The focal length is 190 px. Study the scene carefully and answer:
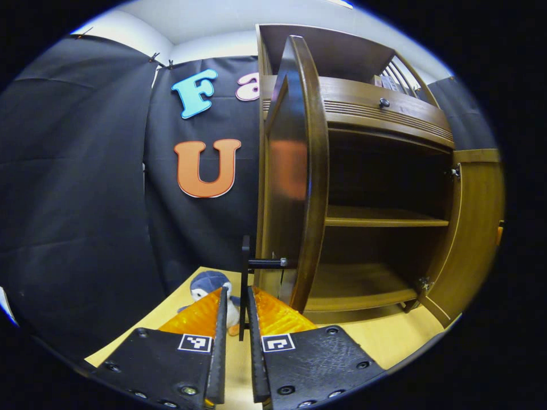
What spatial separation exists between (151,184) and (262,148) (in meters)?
0.67

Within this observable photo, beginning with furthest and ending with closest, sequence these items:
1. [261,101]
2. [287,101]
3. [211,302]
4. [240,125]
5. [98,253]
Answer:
[240,125] > [98,253] > [261,101] > [287,101] > [211,302]

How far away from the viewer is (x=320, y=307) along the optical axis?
1.266 feet

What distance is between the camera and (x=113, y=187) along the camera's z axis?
48.9cm

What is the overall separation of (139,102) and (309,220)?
922mm

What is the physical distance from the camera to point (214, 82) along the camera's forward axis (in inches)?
26.74

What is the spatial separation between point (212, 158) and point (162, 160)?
0.25 m

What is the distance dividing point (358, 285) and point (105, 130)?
109.0cm

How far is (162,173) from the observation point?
27.88 inches

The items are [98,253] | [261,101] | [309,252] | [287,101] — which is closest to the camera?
[309,252]

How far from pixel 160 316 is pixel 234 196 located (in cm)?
59.4

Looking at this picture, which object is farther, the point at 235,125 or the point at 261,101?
the point at 235,125

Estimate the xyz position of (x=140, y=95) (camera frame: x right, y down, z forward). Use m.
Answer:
(-0.583, -0.595, 0.528)

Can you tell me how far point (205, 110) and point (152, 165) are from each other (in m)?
0.38

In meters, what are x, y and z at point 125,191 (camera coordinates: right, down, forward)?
(-0.581, -0.067, 0.545)

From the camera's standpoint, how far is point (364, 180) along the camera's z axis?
0.61m

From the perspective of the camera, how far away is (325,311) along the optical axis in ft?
1.23

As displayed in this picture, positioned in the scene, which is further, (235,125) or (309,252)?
(235,125)

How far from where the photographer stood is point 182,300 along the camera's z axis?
0.47m

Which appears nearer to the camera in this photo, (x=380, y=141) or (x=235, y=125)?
(x=380, y=141)

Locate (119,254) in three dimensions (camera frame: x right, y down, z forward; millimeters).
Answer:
(-597, 230, 503)

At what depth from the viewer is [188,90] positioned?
2.203ft

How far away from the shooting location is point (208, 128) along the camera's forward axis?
70.5cm
